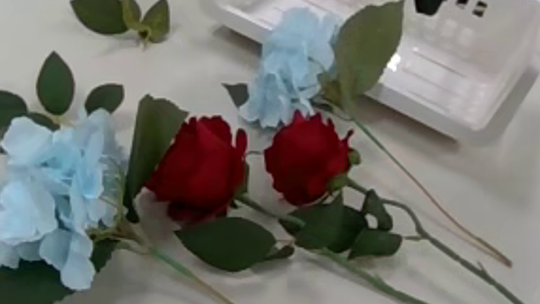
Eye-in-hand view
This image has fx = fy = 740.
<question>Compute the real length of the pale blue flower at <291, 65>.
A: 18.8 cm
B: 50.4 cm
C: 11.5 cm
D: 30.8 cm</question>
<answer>C: 11.5 cm</answer>
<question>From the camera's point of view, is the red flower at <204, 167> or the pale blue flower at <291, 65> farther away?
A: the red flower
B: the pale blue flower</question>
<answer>B: the pale blue flower</answer>
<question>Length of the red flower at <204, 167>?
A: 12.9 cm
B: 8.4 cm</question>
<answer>B: 8.4 cm</answer>
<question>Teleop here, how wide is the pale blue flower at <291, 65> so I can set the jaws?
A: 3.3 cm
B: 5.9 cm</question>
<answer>B: 5.9 cm</answer>
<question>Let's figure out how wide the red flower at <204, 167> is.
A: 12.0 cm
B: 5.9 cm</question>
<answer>B: 5.9 cm</answer>
